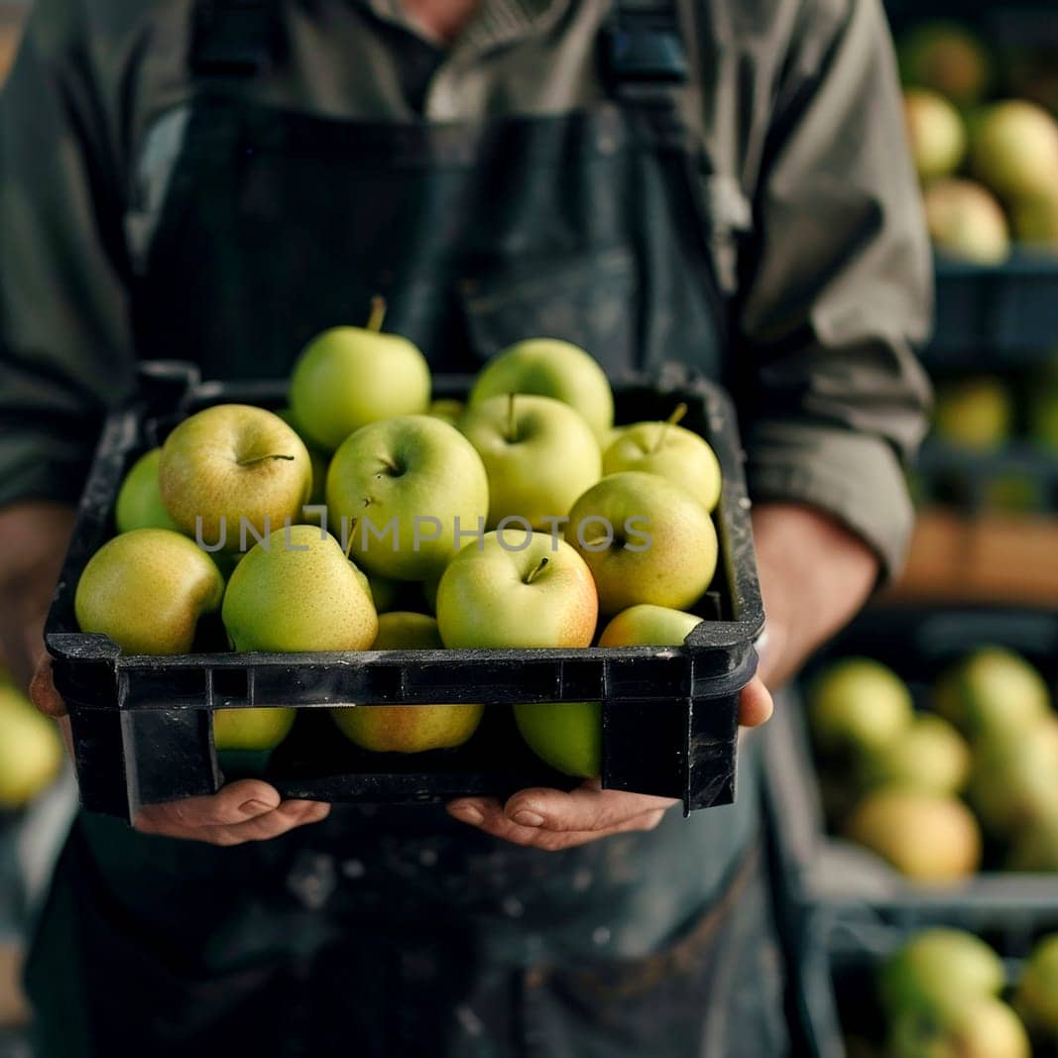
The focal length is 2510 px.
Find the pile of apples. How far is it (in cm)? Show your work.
Location: (412, 530)
Edges: (84, 568), (708, 516)
Span in pixels = sqrt((708 - 84)^2 + (568 - 516)^2) = 626 px
Real span ≈ 31.1 cm
Depth = focal length * real span / span in pixels = 2510 * 31.1 / 626 = 124.7 cm
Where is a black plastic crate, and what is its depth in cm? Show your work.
Location: (313, 764)
Edges: (59, 661), (751, 655)
Span in pixels = sqrt((751 - 59)^2 + (661 - 655)^2) = 692 px
Real span ≈ 32.9 cm
Depth = focal length * real span / span in pixels = 2510 * 32.9 / 692 = 119.3 cm
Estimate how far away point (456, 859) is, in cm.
144.3
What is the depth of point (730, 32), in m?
1.465
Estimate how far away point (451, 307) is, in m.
1.504
